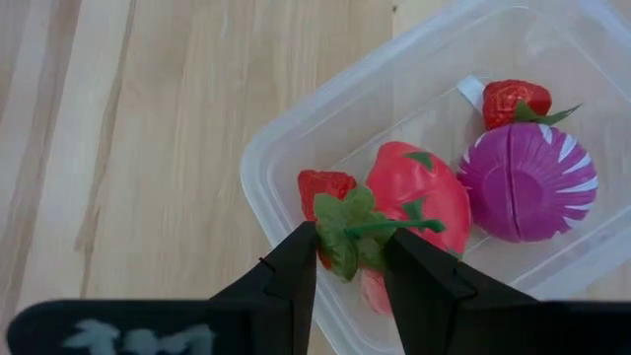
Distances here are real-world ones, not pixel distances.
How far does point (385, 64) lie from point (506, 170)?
7.1cm

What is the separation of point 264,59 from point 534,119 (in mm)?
161

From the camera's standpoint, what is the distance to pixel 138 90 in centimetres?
22.3

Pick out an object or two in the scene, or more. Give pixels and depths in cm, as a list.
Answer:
- small red strawberry (339, 232): 9.9 cm
- pink fruit (419, 197): 13.2 cm
- magenta cut vegetable (533, 182): 13.0 cm

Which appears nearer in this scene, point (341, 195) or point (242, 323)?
point (242, 323)

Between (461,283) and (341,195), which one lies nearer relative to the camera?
(461,283)

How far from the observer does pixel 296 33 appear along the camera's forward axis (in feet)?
0.701

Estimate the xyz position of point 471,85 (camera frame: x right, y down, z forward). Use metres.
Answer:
(0.093, -0.056, 0.190)

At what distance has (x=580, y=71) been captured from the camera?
18.2cm

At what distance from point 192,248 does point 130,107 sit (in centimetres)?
11.0

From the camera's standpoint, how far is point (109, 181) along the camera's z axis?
0.212m

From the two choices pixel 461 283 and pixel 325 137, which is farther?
pixel 325 137

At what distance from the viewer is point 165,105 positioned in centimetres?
21.7

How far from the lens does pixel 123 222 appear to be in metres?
0.205

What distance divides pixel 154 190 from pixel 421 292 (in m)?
0.188

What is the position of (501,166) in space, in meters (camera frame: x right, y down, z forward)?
(0.080, -0.006, 0.137)

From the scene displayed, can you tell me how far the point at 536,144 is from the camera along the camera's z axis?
5.17 inches

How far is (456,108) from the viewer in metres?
0.188
